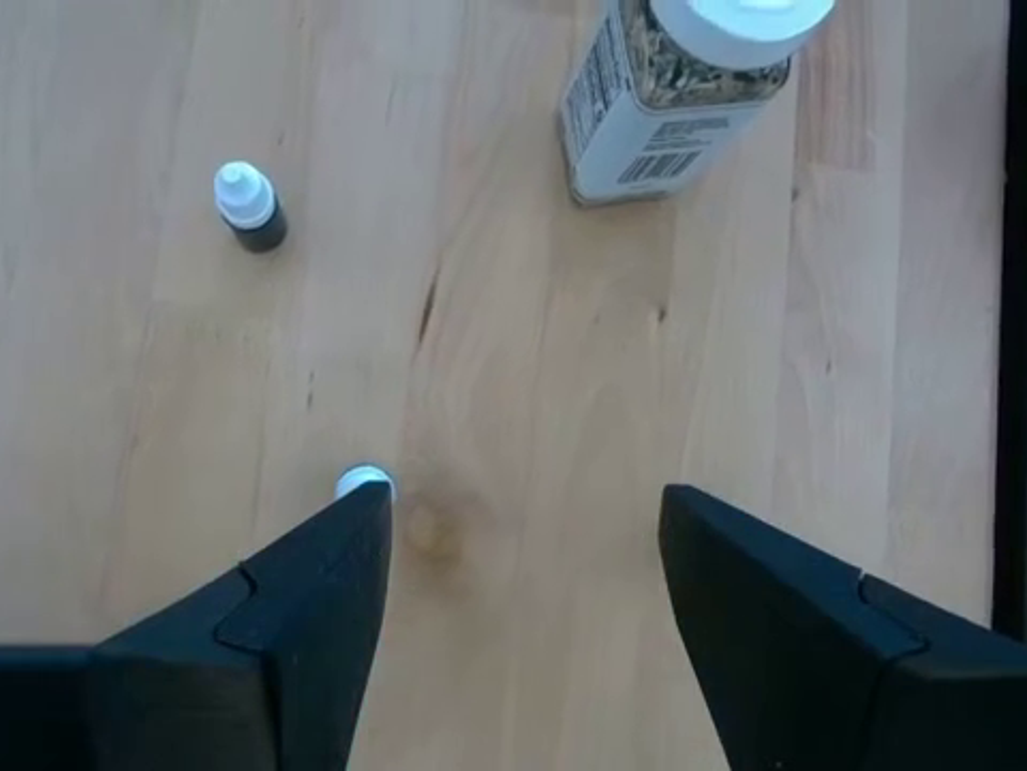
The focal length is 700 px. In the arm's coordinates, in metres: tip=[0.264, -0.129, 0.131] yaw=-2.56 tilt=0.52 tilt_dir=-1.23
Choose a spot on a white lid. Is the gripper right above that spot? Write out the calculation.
White lid: at (247, 204)
Spot straight below the gripper: (436, 505)
Error right in the image: about -0.064 m
Error up in the image: about 0.091 m
Image right, in the arm's axes = (cos(yaw), sin(yaw)) = (cos(-2.56), sin(-2.56)) = (-0.836, -0.549)
Image up, in the arm's axes = (-sin(yaw), cos(yaw)) = (0.549, -0.836)
Move = error right * image right + error up * image up = -0.064 * (-0.836, -0.549) + 0.091 * (0.549, -0.836) = (0.103, -0.041) m
Goal = tip + move = (0.264, -0.129) + (0.103, -0.041) = (0.367, -0.170) m
Length of the move = sqrt(0.103^2 + (-0.041)^2) = 0.111 m
Lined up (within 0.02 m)? 0.111 >= 0.02, so no
